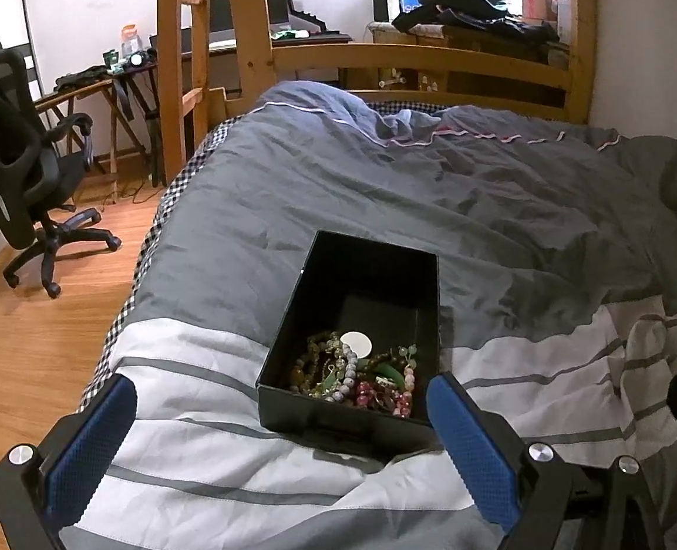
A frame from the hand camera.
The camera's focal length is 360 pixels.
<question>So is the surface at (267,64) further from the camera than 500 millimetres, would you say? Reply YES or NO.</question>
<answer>YES</answer>
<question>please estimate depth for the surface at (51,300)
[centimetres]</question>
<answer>Approximately 109.7 centimetres</answer>
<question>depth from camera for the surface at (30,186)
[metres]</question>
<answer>Approximately 0.929 metres</answer>
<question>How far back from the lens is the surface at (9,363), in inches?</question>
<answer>Approximately 33.3 inches</answer>
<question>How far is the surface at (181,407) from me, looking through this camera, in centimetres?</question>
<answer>Approximately 22.9 centimetres</answer>
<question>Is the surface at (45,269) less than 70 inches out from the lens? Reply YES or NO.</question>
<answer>YES</answer>
